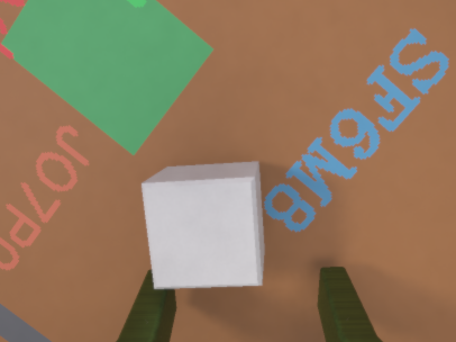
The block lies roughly 4cm from the fingertips.
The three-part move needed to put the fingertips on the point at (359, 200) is 4cm to the right, 3cm up and 1cm forward.
